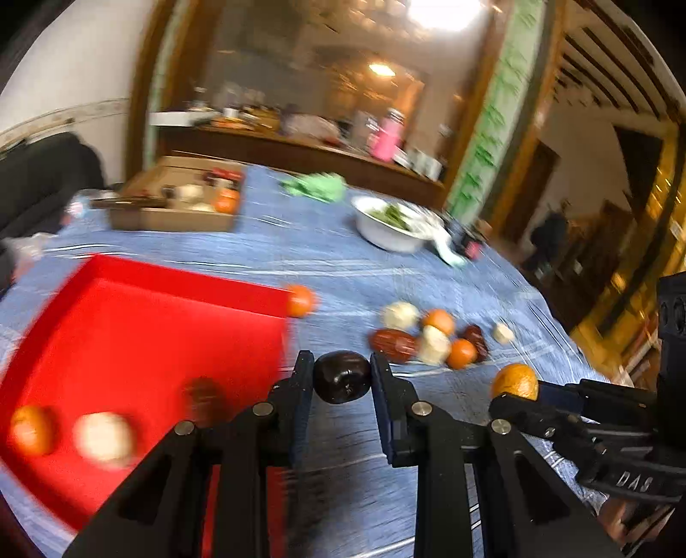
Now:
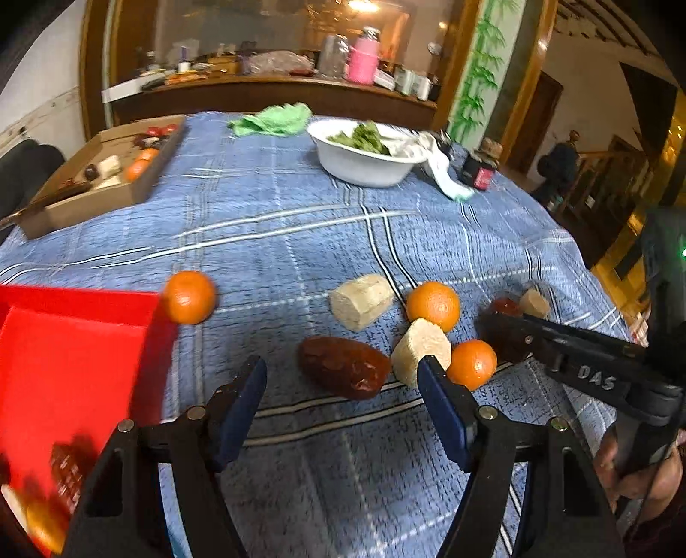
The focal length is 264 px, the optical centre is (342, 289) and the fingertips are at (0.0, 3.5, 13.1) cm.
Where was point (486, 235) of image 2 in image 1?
[473, 290]
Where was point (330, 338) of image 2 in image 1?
[390, 329]
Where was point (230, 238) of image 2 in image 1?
[312, 271]
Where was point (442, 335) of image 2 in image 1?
[444, 336]
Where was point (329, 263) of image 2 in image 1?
[376, 297]
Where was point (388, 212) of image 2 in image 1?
[408, 269]
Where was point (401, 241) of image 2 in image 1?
[417, 289]
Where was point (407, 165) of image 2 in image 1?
[420, 240]
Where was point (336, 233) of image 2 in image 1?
[378, 279]
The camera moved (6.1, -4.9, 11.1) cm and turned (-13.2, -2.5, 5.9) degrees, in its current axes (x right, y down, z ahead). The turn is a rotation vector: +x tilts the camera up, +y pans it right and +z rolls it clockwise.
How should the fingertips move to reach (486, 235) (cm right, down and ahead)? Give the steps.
Same point in image 1: (473, 290)
Lens distortion: too large to triangulate
Estimated depth ≈ 21.9 cm
Right of the camera ≈ 13.6 cm
Down from the camera ≈ -5.0 cm
Offset = (right, down, depth) - fingertips = (13.6, -5.0, 21.9) - (0.0, 3.5, 13.1) = (13.6, -8.5, 8.8) cm
Between the fingers? no
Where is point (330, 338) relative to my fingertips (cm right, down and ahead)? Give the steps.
Same point in image 1: (390, 329)
Lens distortion: small
Corrected for the turn = (390, 329) rotated by (13.2, 2.5, -5.9) degrees = (402, 262)
Disparity in y = 262 - 338 = -76 px
Pixels from centre = 262 - 289 = -27 px
Depth = (focal length · move down - pixels from centre · move ahead) / disparity = (264 · (-4.9) - (-27) · 11.1) / (-76) = (-1293.6 - (-299.7)) / (-76) = -993.9 / (-76) = 13.1 cm
Right of the camera = (x - centre x) · depth / focal length = (330 - 342) · 13.1 / 264 = -0.6 cm
Down from the camera = (y - centre y) · depth / focal length = (338 - 289) · 13.1 / 264 = 2.4 cm
Offset = (right, down, depth) - fingertips = (-0.6, 2.4, 13.1) - (0.0, 3.5, 13.1) = (-0.6, -1.1, 0.0) cm
Between the fingers? yes
